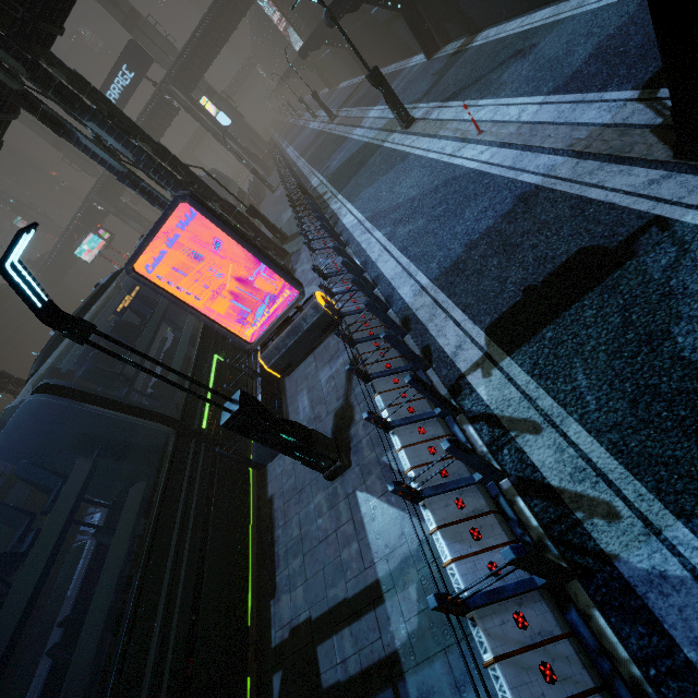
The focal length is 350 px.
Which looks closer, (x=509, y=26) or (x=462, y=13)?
(x=509, y=26)

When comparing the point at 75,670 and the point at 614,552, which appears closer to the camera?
the point at 614,552

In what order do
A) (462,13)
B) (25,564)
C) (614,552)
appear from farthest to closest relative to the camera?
(462,13) → (25,564) → (614,552)

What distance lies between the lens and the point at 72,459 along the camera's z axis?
295 inches

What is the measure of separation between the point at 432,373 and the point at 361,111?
23134 millimetres

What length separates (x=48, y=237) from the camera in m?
71.8

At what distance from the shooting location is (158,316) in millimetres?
10711

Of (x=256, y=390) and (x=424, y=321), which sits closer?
(x=424, y=321)

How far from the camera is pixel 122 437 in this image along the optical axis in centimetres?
747

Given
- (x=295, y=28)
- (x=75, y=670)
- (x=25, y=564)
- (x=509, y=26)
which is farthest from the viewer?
(x=295, y=28)

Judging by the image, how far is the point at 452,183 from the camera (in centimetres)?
955

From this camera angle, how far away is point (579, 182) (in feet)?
20.7

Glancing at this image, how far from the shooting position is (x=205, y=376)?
9.97 m

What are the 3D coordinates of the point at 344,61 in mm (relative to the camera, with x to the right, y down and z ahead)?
(-459, -26890, 32656)

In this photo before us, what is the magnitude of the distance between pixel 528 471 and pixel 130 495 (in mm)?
6625

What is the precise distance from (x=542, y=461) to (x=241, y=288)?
46.6ft

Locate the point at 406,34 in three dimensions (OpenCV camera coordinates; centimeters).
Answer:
(326, -1792, 1988)

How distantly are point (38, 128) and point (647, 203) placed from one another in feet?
190

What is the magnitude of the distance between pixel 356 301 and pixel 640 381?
5910mm

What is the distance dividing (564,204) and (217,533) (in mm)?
9047

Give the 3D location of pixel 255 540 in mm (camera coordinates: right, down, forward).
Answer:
(-2357, 4837, 8820)

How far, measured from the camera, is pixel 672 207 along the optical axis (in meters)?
4.87

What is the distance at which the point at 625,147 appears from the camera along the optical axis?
5980mm
